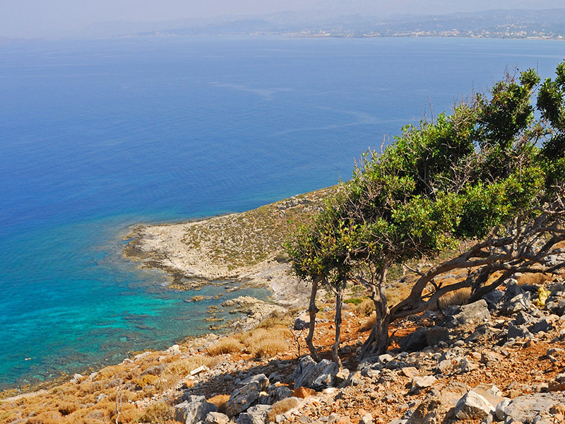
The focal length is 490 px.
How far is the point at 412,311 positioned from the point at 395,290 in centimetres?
1710

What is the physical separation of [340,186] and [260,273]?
41.0 m

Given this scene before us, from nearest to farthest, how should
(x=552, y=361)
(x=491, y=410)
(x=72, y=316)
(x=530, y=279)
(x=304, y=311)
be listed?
(x=491, y=410), (x=552, y=361), (x=530, y=279), (x=304, y=311), (x=72, y=316)

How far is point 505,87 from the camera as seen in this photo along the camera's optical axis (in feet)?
61.1

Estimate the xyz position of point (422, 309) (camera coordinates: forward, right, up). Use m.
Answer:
(17.91, 5.04, -3.53)

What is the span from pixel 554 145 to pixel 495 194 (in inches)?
203

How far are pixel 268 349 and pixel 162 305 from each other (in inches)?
1217

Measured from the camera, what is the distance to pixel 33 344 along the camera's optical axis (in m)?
46.4

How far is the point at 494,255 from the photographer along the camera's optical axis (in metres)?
17.3

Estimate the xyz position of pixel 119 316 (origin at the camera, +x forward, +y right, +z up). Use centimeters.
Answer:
(5021, -1674, -1078)

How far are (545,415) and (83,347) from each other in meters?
42.6

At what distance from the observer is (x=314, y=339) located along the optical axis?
2455 cm

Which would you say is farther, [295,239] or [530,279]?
[530,279]

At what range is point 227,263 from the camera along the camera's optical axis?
203 ft

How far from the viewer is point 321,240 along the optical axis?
54.1 ft

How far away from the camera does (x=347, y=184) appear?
755 inches

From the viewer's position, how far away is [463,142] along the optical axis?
1816 centimetres

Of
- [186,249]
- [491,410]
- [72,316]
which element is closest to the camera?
[491,410]

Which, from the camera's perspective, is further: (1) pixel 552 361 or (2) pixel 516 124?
(2) pixel 516 124

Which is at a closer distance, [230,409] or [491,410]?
[491,410]

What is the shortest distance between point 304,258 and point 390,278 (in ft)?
107

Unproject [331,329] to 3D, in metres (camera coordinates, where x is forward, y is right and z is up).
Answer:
(26.14, 2.58, -6.22)

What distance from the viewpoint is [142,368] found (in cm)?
2658
